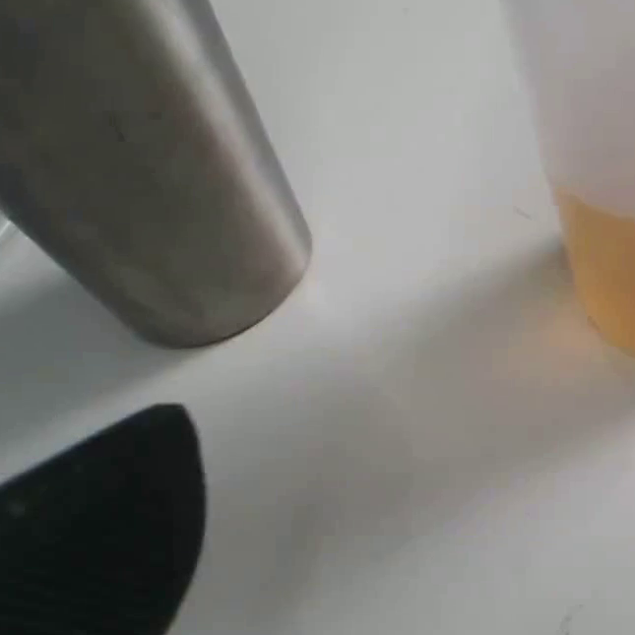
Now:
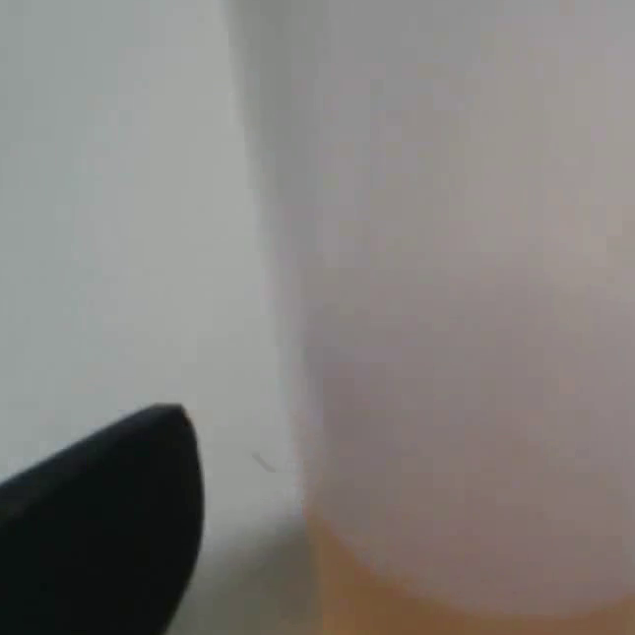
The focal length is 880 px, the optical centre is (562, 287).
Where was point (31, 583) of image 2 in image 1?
on the gripper
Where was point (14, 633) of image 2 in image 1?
on the gripper
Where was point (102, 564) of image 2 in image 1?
on the gripper
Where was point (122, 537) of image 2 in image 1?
on the gripper
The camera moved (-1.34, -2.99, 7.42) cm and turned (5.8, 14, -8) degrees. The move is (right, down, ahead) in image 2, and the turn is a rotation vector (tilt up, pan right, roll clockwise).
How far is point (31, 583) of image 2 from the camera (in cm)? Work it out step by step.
Same point in image 1: it moves with the camera, so can't triangulate
Depth ≈ 8.5 cm
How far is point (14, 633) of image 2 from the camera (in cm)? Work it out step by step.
Same point in image 1: it moves with the camera, so can't triangulate
Depth ≈ 8.3 cm
